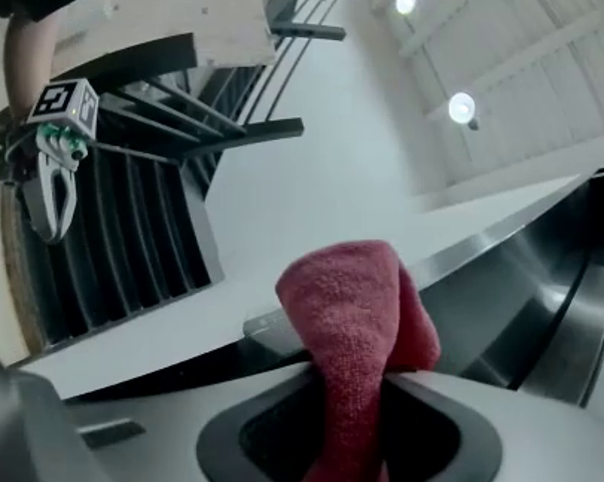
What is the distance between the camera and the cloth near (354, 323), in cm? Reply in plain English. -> It's about 9 cm away.
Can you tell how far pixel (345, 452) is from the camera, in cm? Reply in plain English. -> 7 cm, roughly.
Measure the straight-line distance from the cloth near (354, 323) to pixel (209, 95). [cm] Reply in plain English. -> Straight line: 279 cm.
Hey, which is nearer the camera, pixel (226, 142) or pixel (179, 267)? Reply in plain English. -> Pretty sure it's pixel (179, 267).
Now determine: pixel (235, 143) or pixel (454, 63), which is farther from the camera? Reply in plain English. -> The farther one is pixel (454, 63).
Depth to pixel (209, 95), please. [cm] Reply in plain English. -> The camera is 216 cm from pixel (209, 95).
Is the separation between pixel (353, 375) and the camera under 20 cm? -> yep
